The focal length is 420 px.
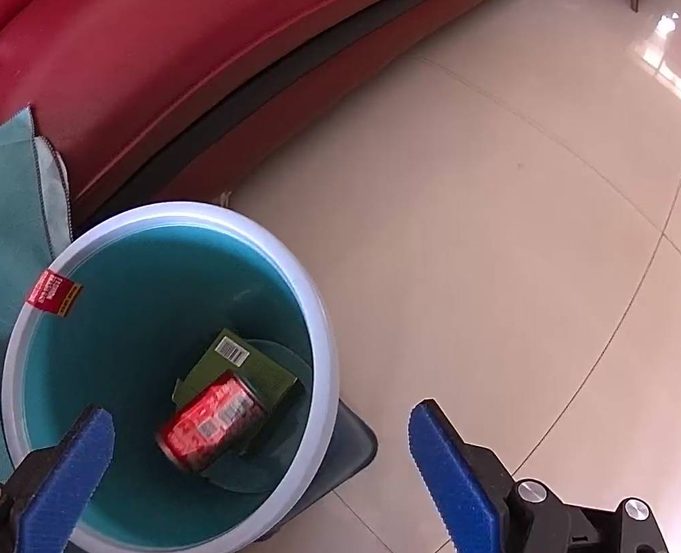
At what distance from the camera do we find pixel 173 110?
0.424m

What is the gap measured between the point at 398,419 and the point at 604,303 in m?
0.421

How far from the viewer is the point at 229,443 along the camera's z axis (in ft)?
1.102

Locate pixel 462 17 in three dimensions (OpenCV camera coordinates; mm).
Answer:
(362, -693, 942)

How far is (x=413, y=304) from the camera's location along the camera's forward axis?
0.663 m

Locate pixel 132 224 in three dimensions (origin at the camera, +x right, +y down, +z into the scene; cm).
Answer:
(-14.1, -3.8, 25.9)

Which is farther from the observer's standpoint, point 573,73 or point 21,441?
point 573,73

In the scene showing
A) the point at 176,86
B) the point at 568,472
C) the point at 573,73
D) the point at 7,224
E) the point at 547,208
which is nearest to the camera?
the point at 7,224

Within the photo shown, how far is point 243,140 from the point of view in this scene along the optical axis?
57.2 cm

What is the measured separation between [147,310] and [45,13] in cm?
61.2

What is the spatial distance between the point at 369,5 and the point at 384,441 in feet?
2.193

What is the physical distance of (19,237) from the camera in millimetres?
340

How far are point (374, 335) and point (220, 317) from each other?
1.030 feet

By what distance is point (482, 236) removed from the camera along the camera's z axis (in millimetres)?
699

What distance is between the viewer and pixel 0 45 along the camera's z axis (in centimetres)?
49.1

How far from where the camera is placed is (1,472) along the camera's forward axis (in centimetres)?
17.1

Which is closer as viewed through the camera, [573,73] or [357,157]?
[357,157]

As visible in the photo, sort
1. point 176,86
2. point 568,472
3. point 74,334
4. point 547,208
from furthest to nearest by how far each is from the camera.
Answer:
point 547,208, point 568,472, point 176,86, point 74,334

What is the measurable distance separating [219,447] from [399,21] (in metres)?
0.714

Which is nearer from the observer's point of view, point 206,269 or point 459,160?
point 206,269

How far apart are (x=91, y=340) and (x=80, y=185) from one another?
0.195m

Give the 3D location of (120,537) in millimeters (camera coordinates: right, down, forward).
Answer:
(-125, 158, 187)

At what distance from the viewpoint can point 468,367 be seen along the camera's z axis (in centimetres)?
61.7
